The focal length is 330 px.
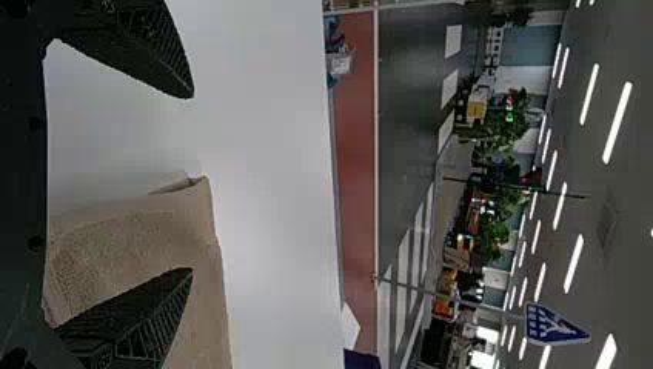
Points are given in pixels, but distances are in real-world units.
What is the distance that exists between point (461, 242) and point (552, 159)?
3.53m

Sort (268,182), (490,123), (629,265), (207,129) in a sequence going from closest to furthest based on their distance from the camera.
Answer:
(207,129) < (268,182) < (629,265) < (490,123)

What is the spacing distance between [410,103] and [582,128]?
5.08 m

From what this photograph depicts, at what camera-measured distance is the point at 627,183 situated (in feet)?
14.79

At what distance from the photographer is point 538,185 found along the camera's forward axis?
6.94 metres

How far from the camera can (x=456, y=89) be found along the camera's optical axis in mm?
7978

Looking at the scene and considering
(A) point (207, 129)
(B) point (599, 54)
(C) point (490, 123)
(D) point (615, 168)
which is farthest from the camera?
(C) point (490, 123)

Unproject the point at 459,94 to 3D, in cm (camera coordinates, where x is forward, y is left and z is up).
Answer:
(844.0, -337.7, 225.3)

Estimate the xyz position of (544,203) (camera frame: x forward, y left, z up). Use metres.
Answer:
(9.339, -6.145, -0.586)

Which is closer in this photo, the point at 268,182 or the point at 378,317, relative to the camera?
the point at 268,182

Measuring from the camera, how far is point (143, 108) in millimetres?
281

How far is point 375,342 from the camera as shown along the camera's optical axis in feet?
14.45

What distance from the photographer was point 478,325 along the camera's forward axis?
9.10 meters

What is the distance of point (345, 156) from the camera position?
2762 mm

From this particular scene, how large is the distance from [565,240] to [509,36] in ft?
27.54

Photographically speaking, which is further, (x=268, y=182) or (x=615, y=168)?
(x=615, y=168)

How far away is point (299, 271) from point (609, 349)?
18.229 feet

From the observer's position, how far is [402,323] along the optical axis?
5818mm

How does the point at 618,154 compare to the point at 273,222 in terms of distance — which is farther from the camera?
the point at 618,154

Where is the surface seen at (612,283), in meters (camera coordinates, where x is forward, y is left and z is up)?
(4.469, -3.865, -1.366)

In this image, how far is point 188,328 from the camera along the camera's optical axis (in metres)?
0.34

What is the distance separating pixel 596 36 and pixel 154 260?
31.689 ft

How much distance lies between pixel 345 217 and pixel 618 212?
425.9 cm
